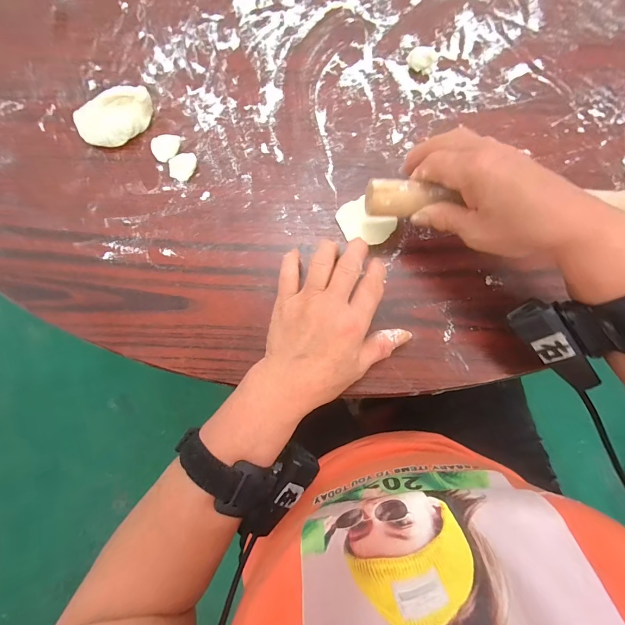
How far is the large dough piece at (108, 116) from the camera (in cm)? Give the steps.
Endpoints: (72, 116), (152, 116)
Real span: about 7.6 cm
Apparent span = 152 - 72 = 80 px
Focal length: about 330 px
Depth = focal length * real span / apparent span = 330 * 7.6 / 80 = 31.4 cm
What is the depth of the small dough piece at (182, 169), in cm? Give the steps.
Endpoints: (182, 153), (182, 183)
Real span: about 2.9 cm
Apparent span = 183 - 153 = 30 px
Depth = focal length * real span / apparent span = 330 * 2.9 / 30 = 31.9 cm
